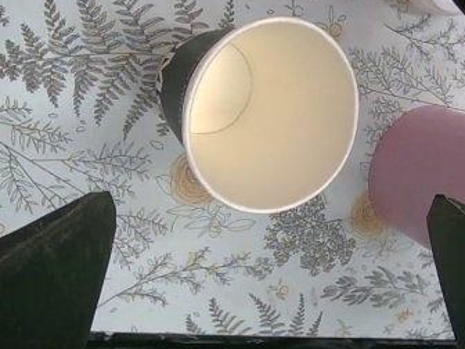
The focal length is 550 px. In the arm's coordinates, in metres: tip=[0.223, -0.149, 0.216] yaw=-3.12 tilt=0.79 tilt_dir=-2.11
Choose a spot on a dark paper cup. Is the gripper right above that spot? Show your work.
Dark paper cup: pixel (258, 97)
Where the gripper would land: (116, 105)
Offset right in the image ≈ 0.084 m
Offset up in the image ≈ 0.002 m
Image right, in the arm's axes = (cos(yaw), sin(yaw)) = (cos(-3.12), sin(-3.12)) = (-1.000, -0.022)
Image up, in the arm's axes = (-sin(yaw), cos(yaw)) = (0.022, -1.000)
Move = offset right · image right + offset up · image up = 0.084 · (-1.000, -0.022) + 0.002 · (0.022, -1.000) = (-0.084, -0.004) m
New position = tip + move = (0.223, -0.149) + (-0.084, -0.004) = (0.139, -0.153) m
Distance to move = √((-0.084)² + (-0.004)²) = 0.084 m
Lined up (within 0.02 m)? 0.084 ≥ 0.02, so no
